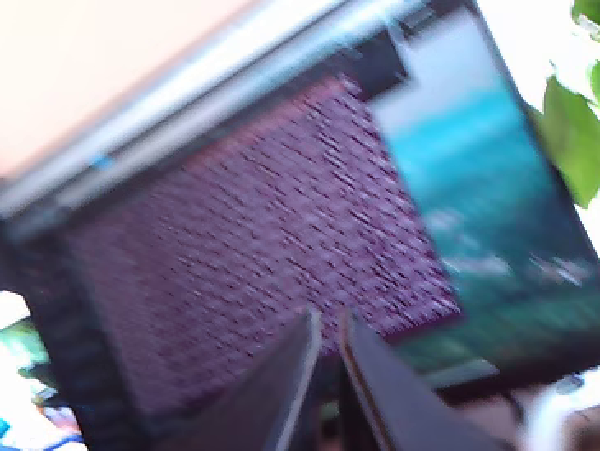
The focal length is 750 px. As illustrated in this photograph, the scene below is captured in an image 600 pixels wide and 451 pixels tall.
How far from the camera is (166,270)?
66.4 centimetres

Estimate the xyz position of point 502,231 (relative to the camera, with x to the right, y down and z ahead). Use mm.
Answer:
(137, 4, 505)

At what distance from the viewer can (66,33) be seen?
0.72 m

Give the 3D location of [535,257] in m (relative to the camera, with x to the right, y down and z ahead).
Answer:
(0.157, 0.021, 0.499)

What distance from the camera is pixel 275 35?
57.7 cm

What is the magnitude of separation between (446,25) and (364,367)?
1.422 feet

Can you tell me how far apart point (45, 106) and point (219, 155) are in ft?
0.78

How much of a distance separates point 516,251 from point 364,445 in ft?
1.40

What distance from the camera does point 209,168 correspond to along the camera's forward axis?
24.25 inches

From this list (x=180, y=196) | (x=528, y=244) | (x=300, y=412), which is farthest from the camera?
(x=180, y=196)

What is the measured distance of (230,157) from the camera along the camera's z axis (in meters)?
0.60

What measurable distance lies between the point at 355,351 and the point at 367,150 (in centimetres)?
43.6

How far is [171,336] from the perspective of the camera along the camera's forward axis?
26.61 inches

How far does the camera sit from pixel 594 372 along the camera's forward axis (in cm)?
50.6

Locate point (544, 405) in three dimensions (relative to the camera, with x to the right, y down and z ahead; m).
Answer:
(0.205, 0.150, 0.636)

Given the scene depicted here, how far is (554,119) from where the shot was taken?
1.622 feet

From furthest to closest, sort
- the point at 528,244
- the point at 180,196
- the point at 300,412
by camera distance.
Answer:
the point at 180,196
the point at 528,244
the point at 300,412

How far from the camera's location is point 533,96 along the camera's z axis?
0.49 meters

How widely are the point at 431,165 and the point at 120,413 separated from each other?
407 mm

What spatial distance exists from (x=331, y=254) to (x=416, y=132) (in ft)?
0.38

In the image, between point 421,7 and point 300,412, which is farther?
point 421,7

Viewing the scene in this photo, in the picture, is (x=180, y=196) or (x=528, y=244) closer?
(x=528, y=244)

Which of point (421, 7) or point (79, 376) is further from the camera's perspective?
point (79, 376)
